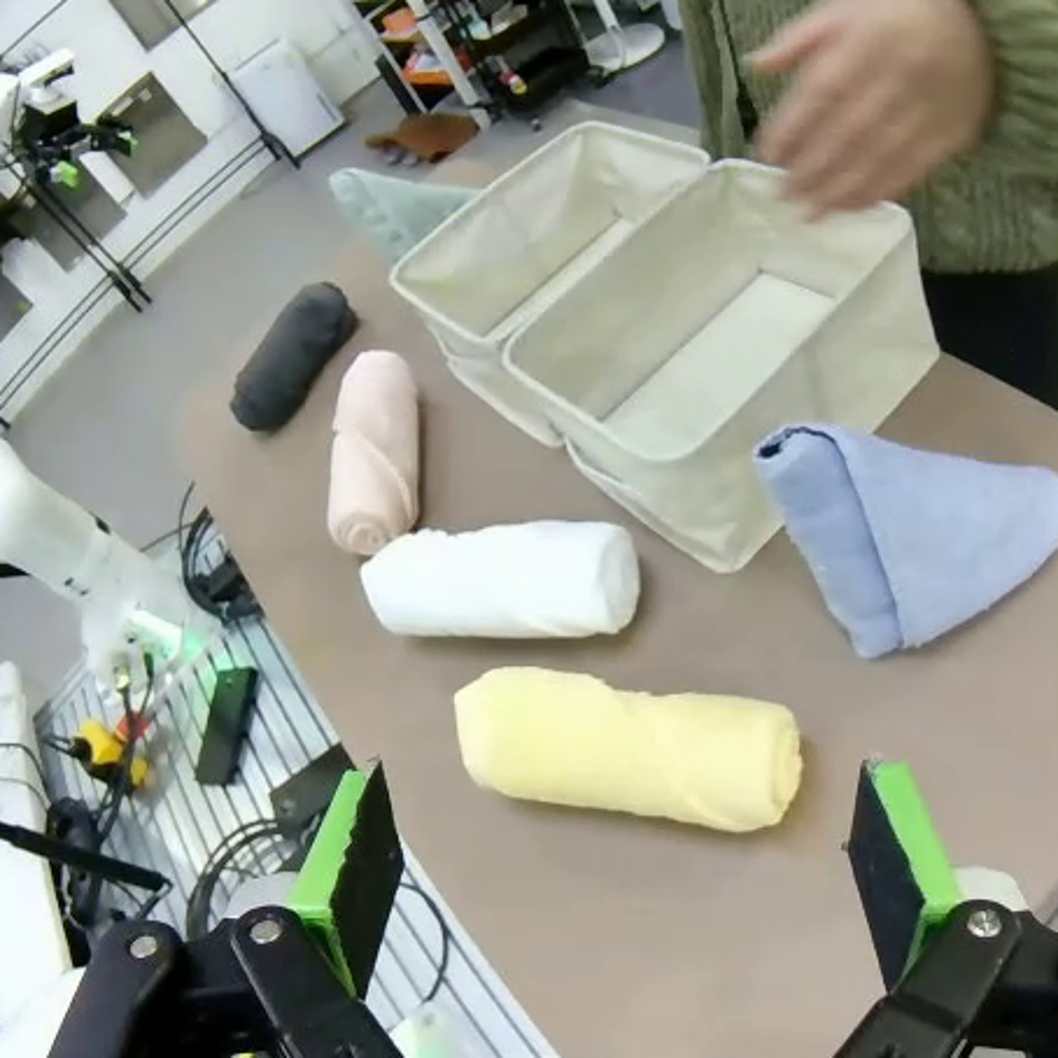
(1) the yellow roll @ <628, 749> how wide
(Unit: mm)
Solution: About 79 millimetres.
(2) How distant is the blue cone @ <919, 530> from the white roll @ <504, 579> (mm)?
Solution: About 302 millimetres.
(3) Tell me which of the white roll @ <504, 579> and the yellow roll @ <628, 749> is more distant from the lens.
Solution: The white roll.
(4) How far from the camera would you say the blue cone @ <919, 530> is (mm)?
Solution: About 481 millimetres.
